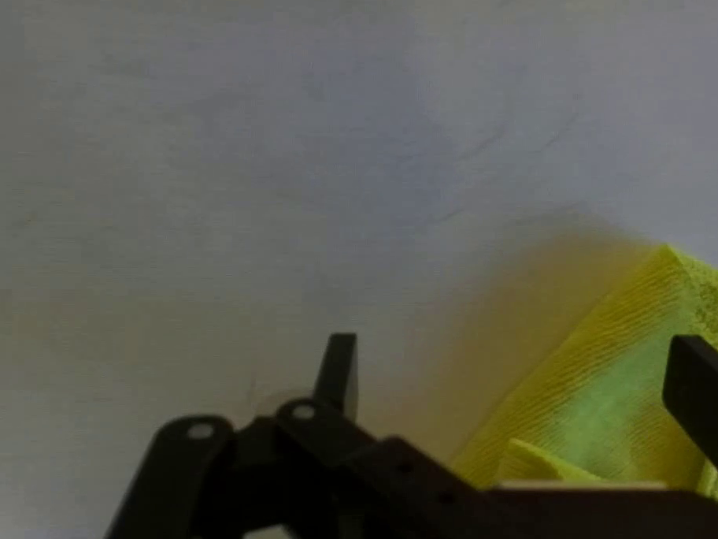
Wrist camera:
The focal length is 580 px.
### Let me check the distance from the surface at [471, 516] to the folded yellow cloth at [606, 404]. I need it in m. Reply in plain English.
The distance from the surface at [471, 516] to the folded yellow cloth at [606, 404] is 0.135 m.

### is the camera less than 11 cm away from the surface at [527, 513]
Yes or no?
Yes.

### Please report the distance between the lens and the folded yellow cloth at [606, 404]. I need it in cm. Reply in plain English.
The depth of the folded yellow cloth at [606, 404] is 19.3 cm.

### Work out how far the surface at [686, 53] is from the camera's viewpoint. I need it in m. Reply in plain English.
From the lens, the surface at [686, 53] is about 0.191 m away.

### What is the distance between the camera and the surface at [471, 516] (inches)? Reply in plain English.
The distance from the camera to the surface at [471, 516] is 3.1 in.

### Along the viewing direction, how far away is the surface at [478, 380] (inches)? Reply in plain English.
The estimated depth of the surface at [478, 380] from the camera is 8.5 in.

